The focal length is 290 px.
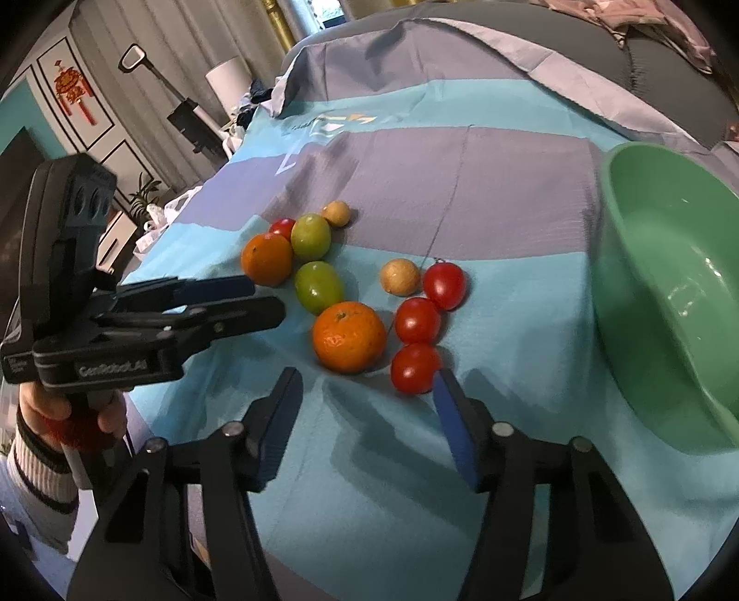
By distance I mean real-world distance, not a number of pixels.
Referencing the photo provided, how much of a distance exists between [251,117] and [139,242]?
1.754 feet

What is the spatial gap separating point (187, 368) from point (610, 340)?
0.967 ft

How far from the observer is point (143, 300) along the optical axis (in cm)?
14.2

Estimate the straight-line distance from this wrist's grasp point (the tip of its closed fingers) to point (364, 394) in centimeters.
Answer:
1.2

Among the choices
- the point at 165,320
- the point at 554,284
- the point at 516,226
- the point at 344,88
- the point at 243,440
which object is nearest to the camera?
the point at 243,440

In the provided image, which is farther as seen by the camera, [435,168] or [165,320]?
[435,168]

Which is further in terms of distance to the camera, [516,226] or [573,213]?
[516,226]

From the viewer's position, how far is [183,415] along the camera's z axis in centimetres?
18.0

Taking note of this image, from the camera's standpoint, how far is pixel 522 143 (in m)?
0.212

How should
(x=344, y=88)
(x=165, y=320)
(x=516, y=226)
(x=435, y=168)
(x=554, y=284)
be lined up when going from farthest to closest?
(x=344, y=88)
(x=435, y=168)
(x=516, y=226)
(x=554, y=284)
(x=165, y=320)

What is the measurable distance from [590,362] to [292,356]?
164mm

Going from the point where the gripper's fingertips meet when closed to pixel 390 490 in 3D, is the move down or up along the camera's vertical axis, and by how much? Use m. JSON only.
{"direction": "down", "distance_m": 0.051}

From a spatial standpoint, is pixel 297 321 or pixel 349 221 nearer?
pixel 297 321

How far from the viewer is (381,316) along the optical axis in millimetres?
188

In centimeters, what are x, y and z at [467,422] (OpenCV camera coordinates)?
(3.0, 3.7, 8.0)

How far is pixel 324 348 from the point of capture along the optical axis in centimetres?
15.3

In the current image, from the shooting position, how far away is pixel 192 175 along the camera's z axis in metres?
1.720

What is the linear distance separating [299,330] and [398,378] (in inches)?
3.48

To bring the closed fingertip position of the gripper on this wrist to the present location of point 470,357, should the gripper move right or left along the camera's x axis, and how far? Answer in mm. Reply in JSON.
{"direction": "right", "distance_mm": 53}

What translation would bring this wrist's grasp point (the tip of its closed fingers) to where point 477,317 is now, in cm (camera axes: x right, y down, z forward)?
(6.1, -2.8, 2.8)

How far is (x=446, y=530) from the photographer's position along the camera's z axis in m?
0.093

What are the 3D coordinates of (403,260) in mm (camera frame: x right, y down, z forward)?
(21, -28, 182)

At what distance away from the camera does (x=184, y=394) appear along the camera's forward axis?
191 millimetres

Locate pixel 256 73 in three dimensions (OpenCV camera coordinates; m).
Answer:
(-0.510, -1.020, 0.877)

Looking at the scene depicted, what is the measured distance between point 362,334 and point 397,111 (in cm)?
40.2

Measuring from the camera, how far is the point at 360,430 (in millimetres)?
128

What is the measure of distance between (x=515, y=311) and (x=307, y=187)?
24.2 cm
